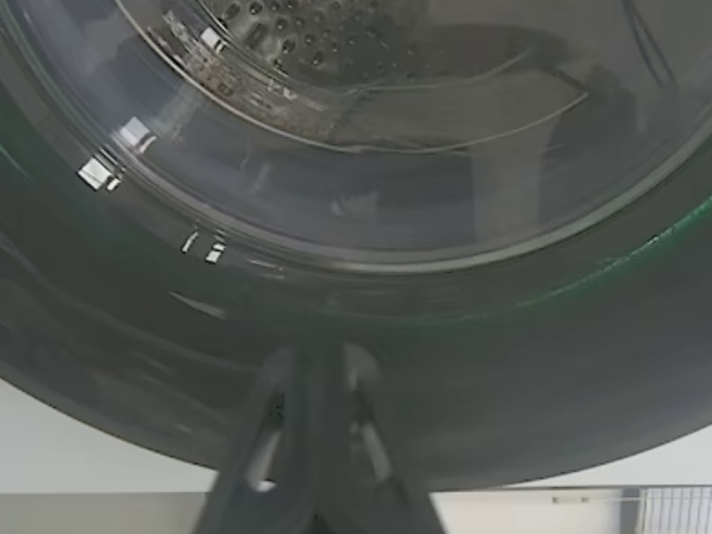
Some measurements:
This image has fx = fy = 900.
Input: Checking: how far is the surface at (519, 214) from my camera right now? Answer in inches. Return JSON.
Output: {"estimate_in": 13.4}
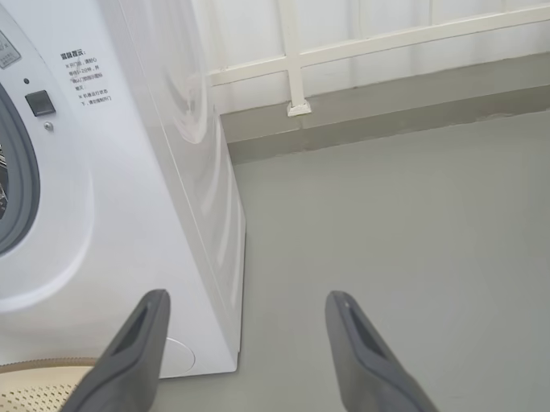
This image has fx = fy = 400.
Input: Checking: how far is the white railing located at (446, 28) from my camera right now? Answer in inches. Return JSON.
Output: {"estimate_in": 43.5}
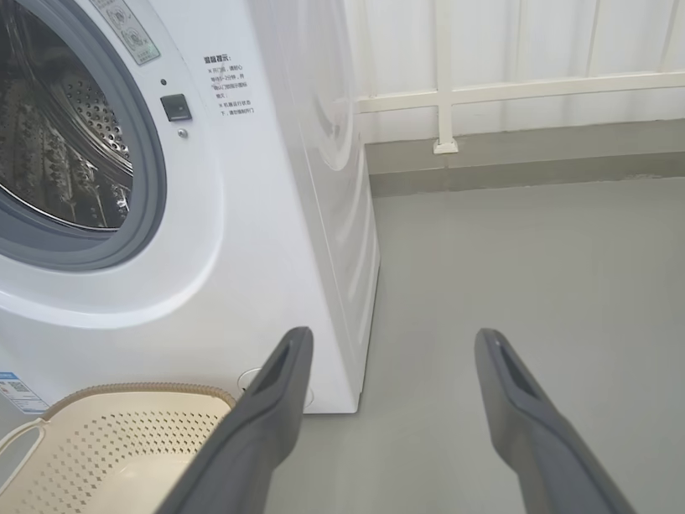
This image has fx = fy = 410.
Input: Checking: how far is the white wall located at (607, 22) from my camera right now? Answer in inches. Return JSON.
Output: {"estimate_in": 37.8}
